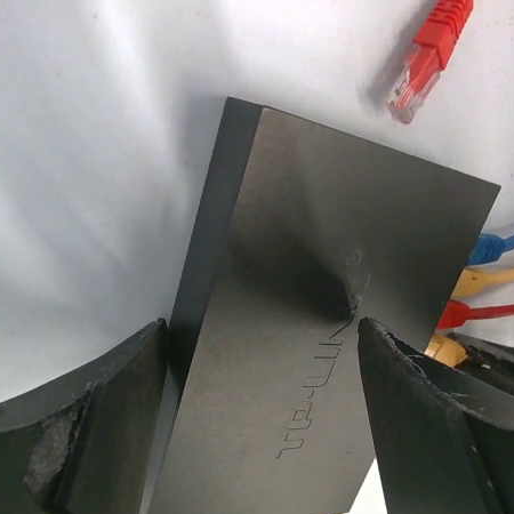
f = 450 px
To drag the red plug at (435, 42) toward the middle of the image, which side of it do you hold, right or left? Left.
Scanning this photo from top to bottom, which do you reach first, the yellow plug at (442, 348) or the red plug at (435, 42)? The red plug.
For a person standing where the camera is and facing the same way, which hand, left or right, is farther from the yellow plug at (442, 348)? Left.
